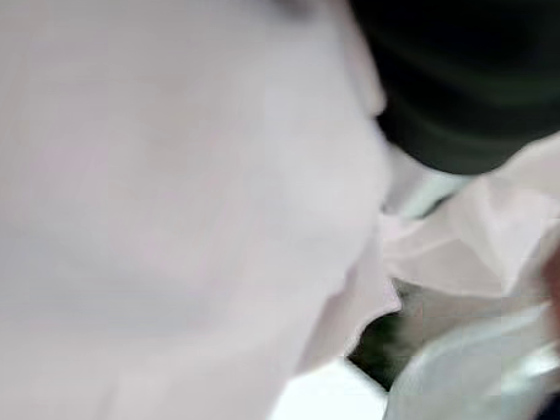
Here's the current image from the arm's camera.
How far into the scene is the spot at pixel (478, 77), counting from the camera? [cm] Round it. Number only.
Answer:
6
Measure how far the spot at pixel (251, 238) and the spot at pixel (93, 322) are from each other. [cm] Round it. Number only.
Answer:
3
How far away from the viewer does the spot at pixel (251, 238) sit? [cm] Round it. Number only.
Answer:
8
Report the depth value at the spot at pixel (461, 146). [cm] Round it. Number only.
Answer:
8
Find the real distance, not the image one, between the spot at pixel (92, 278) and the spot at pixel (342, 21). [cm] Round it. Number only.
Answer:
6
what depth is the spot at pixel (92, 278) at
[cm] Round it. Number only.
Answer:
6
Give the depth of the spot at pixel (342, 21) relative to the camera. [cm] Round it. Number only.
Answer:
7
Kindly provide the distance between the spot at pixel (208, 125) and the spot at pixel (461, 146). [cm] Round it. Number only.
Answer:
5
